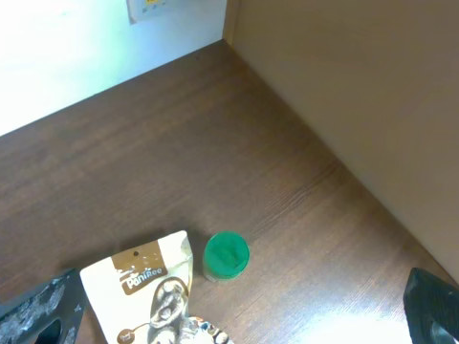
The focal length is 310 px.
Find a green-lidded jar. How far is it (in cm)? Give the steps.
Pixel: (227, 249)
Edges: (226, 231), (226, 280)
Apparent size = 280 − 231 = 49 px
True size ≈ 6.9 cm
Depth = focal length × true size ÷ apparent size = 310 × 6.9 ÷ 49 = 43.7 cm
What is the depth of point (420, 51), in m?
0.43
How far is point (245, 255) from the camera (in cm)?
45.3
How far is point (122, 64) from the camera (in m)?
0.61
